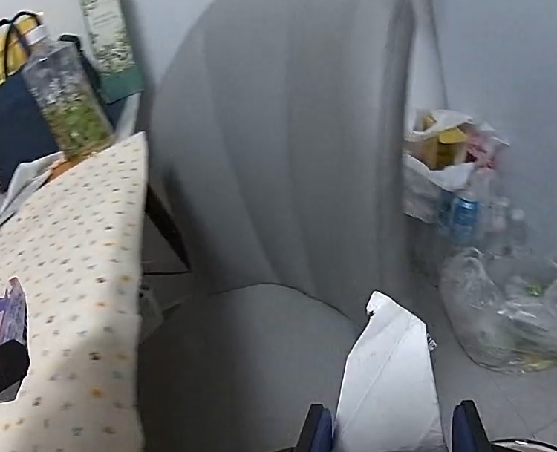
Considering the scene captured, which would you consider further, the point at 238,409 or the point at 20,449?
the point at 238,409

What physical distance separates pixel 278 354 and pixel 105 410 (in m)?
0.383

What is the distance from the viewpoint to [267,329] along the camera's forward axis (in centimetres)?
67.7

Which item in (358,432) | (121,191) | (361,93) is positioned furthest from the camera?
(121,191)

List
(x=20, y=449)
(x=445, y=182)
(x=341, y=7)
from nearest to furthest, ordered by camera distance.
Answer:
(x=20, y=449)
(x=341, y=7)
(x=445, y=182)

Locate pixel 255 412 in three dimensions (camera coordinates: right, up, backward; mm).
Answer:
(-38, -241, -566)

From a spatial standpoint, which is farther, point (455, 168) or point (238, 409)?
point (455, 168)

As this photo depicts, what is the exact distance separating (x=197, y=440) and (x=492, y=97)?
3.146 feet

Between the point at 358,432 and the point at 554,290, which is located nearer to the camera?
the point at 358,432

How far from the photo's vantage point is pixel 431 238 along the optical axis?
3.628 ft

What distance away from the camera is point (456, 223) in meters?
0.967

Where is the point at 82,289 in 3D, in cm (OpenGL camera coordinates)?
(-17.4, -4.8, -37.1)

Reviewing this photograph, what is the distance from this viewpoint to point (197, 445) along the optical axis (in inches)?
21.83

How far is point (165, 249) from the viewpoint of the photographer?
48.08 inches

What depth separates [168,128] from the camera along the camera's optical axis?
0.692 m

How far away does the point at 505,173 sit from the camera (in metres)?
1.056

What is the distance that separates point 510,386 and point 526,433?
0.413 feet

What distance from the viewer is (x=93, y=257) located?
411mm

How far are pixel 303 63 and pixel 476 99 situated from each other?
0.712 meters

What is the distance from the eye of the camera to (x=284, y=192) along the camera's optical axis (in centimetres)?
64.4

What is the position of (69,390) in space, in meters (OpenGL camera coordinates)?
(-0.149, -0.103, -0.276)

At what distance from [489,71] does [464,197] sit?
314 mm

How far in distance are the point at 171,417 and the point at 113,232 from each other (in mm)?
310
